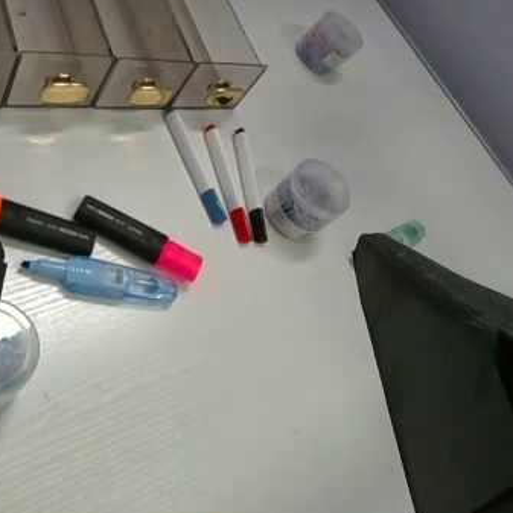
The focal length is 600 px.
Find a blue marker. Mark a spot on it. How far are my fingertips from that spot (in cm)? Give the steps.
Where the fingertips would meet: at (176, 244), depth ≈ 14.9 cm
Blue marker: at (93, 277), depth ≈ 42.5 cm
Ahead = object depth − fingertip depth = 42.5 − 14.9 = 27.6 cm
Right of the fingertips ≈ -7.0 cm
Down from the fingertips ≈ 5.4 cm
Straight-line distance = √(ahead² + right² + down²) = √(27.6² + (-7.0)² + 5.4²) = 29.0 cm
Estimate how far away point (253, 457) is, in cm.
42.1
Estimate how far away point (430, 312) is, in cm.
10.4
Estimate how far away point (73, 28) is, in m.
0.545
